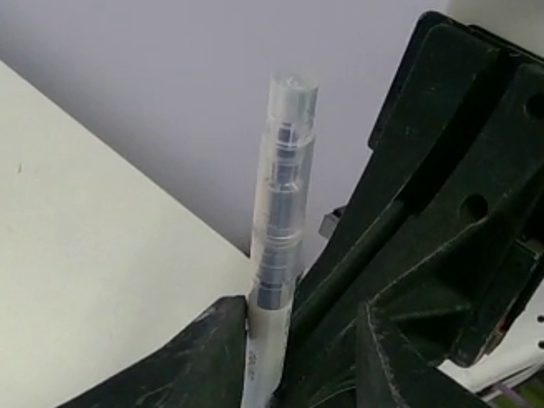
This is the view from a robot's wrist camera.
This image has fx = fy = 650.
From the end effector fingertips to the pen @ (287, 138) it is 4.9 cm.
